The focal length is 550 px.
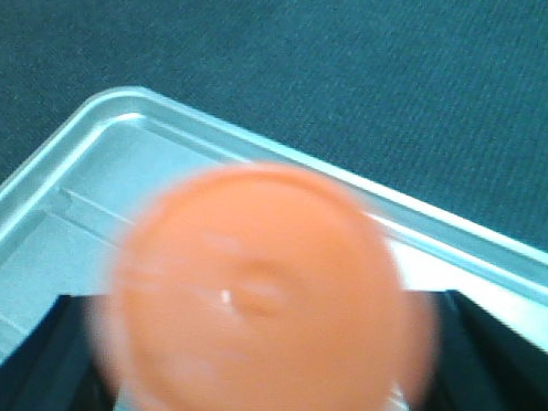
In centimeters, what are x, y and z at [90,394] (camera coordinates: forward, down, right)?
(8.5, 2.9, -2.9)

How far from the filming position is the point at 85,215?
176 millimetres

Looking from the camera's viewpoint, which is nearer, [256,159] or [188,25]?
[256,159]

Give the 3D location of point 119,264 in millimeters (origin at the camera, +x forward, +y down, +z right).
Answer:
(84, 9, -24)

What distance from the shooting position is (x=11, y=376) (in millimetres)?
80

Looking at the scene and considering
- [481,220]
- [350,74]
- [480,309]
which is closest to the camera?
[480,309]

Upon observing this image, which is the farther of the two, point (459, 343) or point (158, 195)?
point (158, 195)

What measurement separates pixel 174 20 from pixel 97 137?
0.234 feet

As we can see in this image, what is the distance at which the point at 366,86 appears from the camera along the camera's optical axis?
0.694 feet

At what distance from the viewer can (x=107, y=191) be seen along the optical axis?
7.13 inches

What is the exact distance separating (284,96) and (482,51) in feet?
0.27

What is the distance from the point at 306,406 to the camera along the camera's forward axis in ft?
0.24

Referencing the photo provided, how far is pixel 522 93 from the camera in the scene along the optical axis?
0.21m

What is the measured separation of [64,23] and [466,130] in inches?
6.79

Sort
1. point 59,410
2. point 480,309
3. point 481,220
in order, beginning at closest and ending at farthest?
point 59,410
point 480,309
point 481,220

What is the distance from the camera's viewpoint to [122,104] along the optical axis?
197 millimetres

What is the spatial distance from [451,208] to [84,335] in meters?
0.13

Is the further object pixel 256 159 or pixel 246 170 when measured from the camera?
pixel 256 159

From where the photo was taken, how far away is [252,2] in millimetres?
239

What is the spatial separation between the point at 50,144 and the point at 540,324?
0.539ft

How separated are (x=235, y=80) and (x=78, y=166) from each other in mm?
69

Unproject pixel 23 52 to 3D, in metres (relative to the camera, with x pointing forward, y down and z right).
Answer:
(0.222, -0.064, -0.105)

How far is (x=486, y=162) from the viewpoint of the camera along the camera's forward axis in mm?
191
